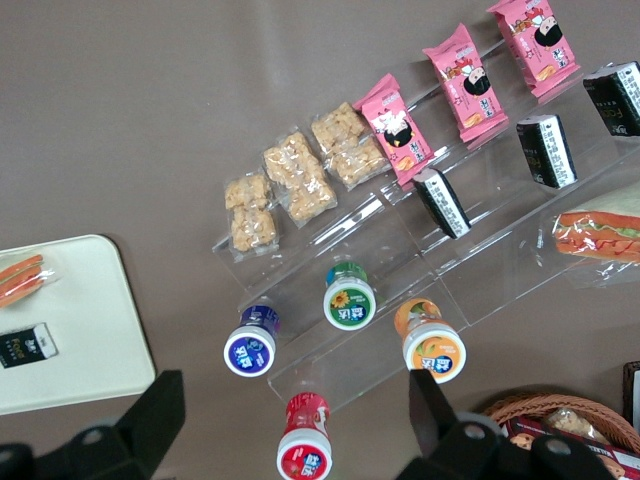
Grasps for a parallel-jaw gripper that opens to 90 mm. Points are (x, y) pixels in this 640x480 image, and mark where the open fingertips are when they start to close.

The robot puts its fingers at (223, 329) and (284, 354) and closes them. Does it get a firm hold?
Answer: Yes

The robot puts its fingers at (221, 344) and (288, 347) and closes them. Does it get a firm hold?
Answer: Yes

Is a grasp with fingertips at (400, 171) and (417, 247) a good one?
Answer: No

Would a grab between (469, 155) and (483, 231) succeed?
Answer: No

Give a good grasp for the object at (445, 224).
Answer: [[418, 214], [459, 190]]

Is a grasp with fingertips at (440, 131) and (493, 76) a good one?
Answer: Yes

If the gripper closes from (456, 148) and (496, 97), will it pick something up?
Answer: No

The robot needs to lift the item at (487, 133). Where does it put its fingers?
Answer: [[432, 109], [494, 81]]

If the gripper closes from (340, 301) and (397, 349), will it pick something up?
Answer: No

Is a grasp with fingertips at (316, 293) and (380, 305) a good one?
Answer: Yes

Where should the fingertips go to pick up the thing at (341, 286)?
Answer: [[315, 299], [383, 293]]

